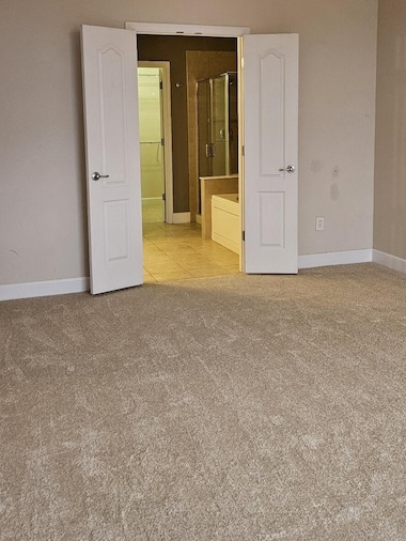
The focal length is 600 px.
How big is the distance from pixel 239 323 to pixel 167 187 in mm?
4093

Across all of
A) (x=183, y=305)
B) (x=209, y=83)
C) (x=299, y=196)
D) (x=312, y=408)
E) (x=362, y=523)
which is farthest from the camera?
(x=209, y=83)

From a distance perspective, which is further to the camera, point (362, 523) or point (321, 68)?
point (321, 68)

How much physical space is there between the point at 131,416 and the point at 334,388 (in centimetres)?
98

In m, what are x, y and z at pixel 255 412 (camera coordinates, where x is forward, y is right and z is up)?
(2.78, 0.24, -0.63)

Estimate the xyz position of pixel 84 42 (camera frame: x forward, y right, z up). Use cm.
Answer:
(423, -86, 166)

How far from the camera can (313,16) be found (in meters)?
4.95

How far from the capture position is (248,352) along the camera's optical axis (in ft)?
11.4

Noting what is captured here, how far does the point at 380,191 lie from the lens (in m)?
5.35

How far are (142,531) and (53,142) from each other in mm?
3252

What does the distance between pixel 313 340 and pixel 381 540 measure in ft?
5.68

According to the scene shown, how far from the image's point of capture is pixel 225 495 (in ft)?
7.20

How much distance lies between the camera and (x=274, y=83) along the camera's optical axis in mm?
4824

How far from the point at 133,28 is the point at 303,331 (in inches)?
106

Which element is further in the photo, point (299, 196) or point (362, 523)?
point (299, 196)

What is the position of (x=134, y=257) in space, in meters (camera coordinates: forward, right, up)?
(4.85, -0.55, 0.12)

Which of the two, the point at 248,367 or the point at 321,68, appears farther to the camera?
the point at 321,68

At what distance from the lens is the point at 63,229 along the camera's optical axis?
4.73 m

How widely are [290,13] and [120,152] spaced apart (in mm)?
1934

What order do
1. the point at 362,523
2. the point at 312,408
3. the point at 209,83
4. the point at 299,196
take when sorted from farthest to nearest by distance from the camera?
1. the point at 209,83
2. the point at 299,196
3. the point at 312,408
4. the point at 362,523

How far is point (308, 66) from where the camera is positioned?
5022 millimetres

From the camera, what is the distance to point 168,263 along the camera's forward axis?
574 cm

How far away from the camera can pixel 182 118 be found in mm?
7475
